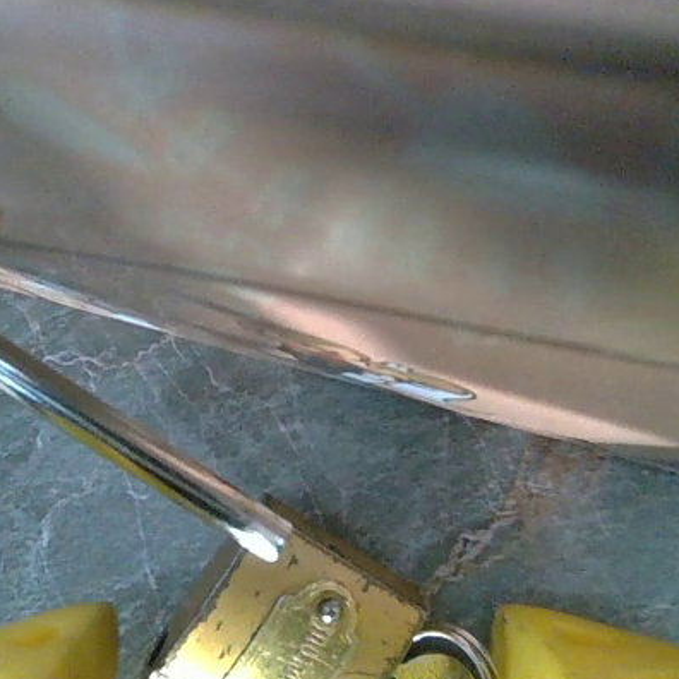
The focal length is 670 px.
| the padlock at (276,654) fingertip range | 0.010 m |
